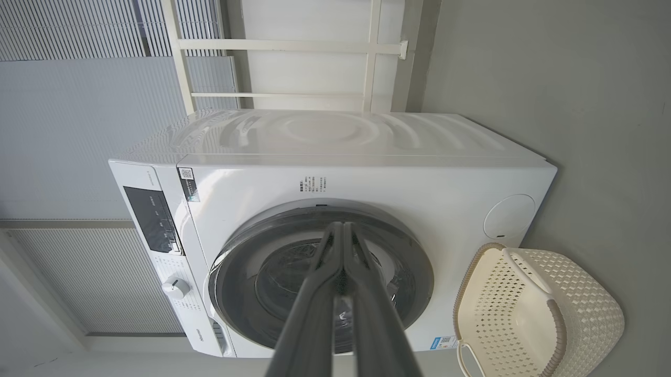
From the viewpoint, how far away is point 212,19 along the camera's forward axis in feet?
3.464

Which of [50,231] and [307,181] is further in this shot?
[50,231]

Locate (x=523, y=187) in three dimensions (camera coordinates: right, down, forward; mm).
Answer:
(344, -1, 460)

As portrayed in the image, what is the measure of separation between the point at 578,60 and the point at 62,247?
94.92 inches

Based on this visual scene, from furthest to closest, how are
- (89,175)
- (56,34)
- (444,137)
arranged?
(89,175)
(56,34)
(444,137)

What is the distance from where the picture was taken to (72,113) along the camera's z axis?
3.842ft

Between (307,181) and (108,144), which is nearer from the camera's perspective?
(307,181)

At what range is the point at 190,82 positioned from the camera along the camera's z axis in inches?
41.38

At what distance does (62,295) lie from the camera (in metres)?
1.671

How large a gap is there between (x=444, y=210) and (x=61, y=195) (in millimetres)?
1935

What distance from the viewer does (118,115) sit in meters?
1.189

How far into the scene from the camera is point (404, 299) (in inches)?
21.18

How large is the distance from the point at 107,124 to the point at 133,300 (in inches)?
48.78

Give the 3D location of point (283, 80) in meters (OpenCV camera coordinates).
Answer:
(-0.233, -0.484, 1.146)

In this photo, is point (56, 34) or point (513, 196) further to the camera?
point (56, 34)

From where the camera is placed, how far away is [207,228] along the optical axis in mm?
480

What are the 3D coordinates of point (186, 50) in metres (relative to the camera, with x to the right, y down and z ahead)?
(-0.641, -0.592, 1.076)

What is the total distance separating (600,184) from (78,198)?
6.844ft

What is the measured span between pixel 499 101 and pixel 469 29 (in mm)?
283

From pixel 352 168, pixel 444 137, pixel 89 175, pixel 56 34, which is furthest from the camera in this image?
pixel 89 175

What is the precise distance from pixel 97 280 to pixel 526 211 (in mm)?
2313

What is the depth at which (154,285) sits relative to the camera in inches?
64.81

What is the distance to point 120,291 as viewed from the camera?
65.69 inches
